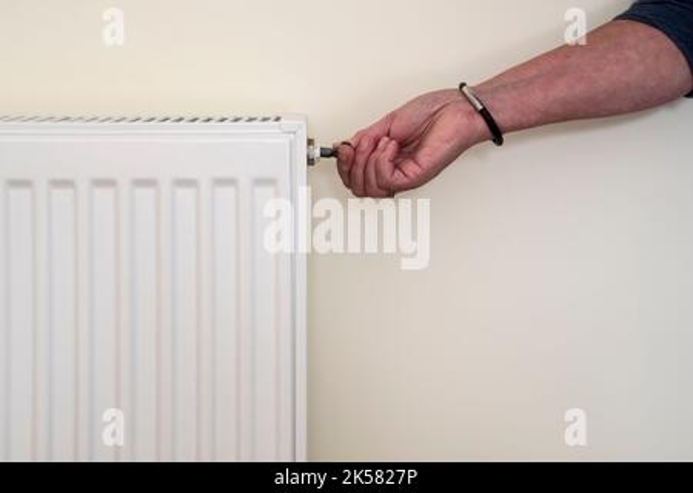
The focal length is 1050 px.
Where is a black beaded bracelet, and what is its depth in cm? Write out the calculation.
Pixel: (482, 113)
Opposite edges: (462, 82), (502, 144)
Size in pixels = √((502 - 462)² + (144 - 82)²) = 74 px
Actual size ≈ 6.6 cm
Distance from the camera = focal length × actual size / size in pixels = 1050 × 6.6 / 74 = 93.6 cm
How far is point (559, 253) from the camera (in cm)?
100.8
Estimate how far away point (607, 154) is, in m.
1.00
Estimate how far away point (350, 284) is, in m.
1.01
